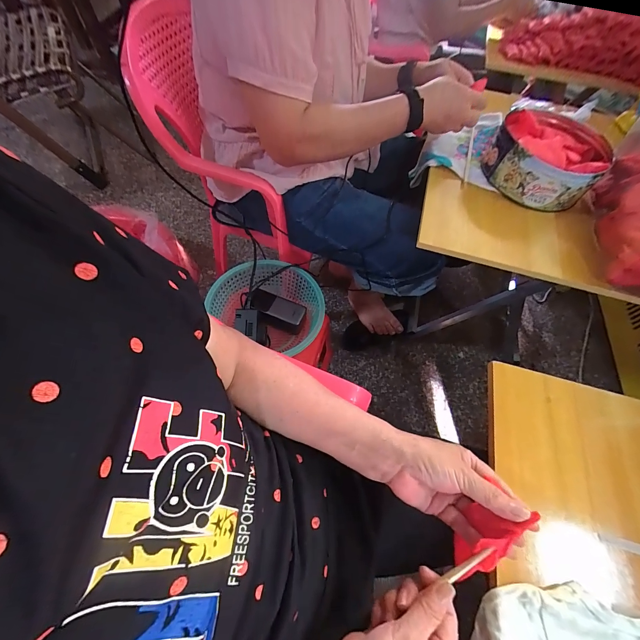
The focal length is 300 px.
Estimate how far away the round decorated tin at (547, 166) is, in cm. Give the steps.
Edge pixels: (502, 120), (598, 180)
Actual size: about 20.5 cm
Size in pixels = sqrt((598 - 502)^2 + (180 - 120)^2) = 113 px
Depth = focal length * actual size / size in pixels = 300 * 20.5 / 113 = 54.4 cm
